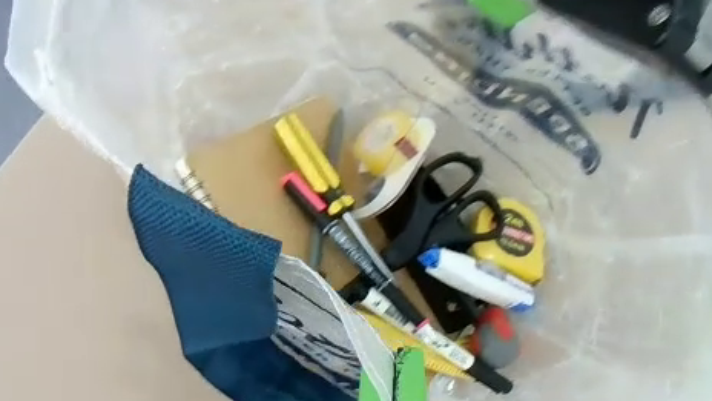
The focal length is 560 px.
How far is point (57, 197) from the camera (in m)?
0.37
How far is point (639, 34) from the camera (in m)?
0.13
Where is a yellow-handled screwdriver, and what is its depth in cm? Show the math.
Position in the image: (293, 135)
Edge pixels: (281, 117), (390, 281)
Size in pixels = sqrt((390 - 281)^2 + (281 - 117)^2) = 197 px
Physical size: about 12.3 cm
Distance from the camera = focal length * physical size / size in pixels = 560 * 12.3 / 197 = 35.0 cm
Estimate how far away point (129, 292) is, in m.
0.38
